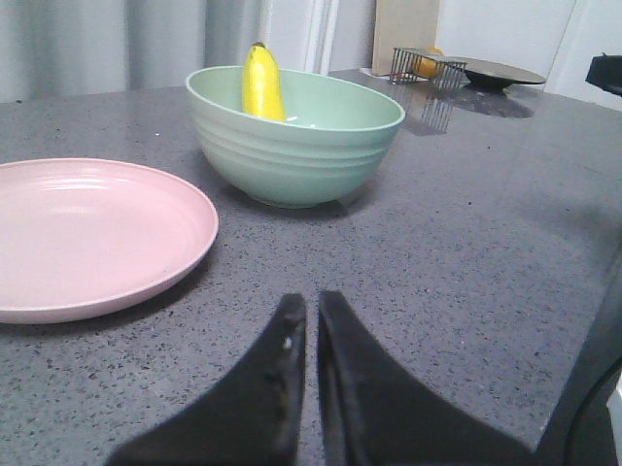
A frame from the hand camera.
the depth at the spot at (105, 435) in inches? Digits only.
8.6
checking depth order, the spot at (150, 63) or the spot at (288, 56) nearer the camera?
spot at (150, 63)
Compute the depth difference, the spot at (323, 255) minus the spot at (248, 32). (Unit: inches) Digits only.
-17.2
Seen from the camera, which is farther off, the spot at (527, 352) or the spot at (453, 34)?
spot at (453, 34)
